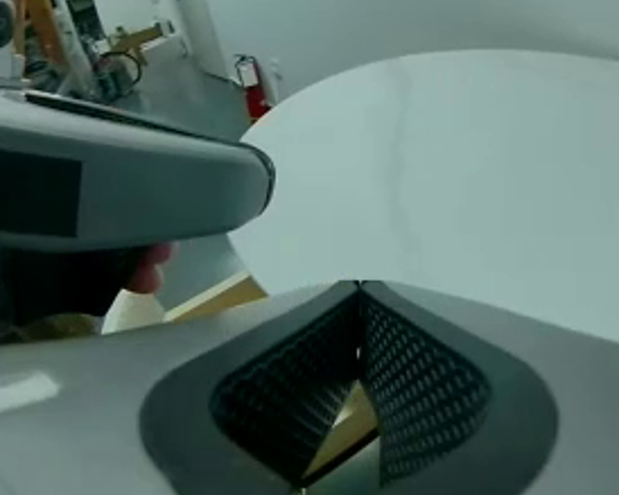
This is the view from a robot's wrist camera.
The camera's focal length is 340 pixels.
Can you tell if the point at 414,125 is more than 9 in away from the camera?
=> yes
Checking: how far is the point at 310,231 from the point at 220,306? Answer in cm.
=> Around 21.3 cm.
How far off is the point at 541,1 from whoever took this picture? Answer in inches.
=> It's roughly 15.3 in from the lens.
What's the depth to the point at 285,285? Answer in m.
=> It's roughly 0.254 m from the lens.
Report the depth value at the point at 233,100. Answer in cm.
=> Roughly 248.6 cm from the viewpoint.
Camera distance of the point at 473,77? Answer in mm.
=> About 411 mm from the camera.
